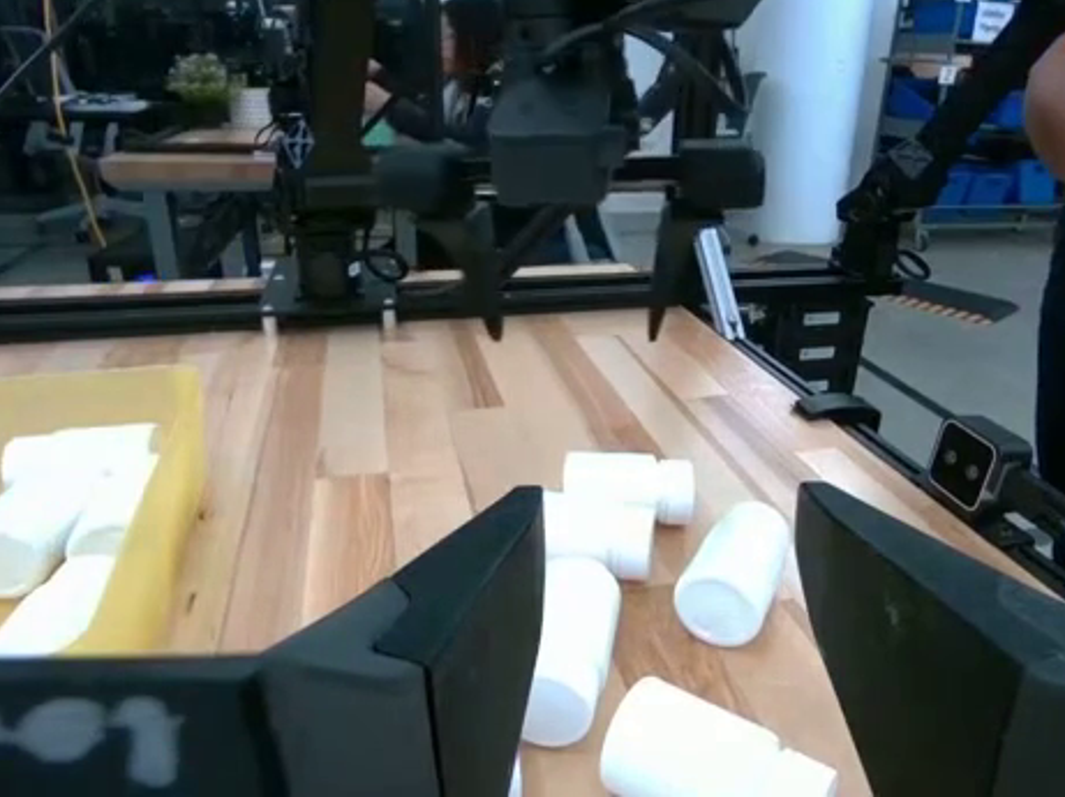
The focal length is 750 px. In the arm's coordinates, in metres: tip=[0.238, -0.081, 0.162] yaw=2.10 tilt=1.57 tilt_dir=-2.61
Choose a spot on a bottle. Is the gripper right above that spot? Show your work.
Bottle: pixel (613, 477)
Spot straight below the gripper: below the picture
Gap right in the picture ≈ -0.004 m
Gap up in the picture ≈ 0.267 m
Picture right, in the arm's axes = (cos(yaw), sin(yaw)) = (cos(2.10), sin(2.10)) = (-0.505, 0.863)
Picture up, in the arm's axes = (-sin(yaw), cos(yaw)) = (-0.863, -0.505)
Move = gap right · picture right + gap up · picture up = -0.004 · (-0.505, 0.863) + 0.267 · (-0.863, -0.505) = (-0.228, -0.138) m
Goal = tip + move = (0.238, -0.081) + (-0.228, -0.138) = (0.010, -0.219) m
Distance to move = √((-0.228)² + (-0.138)²) = 0.267 m
Lined up (within 0.02 m)? 0.267 ≥ 0.02, so no
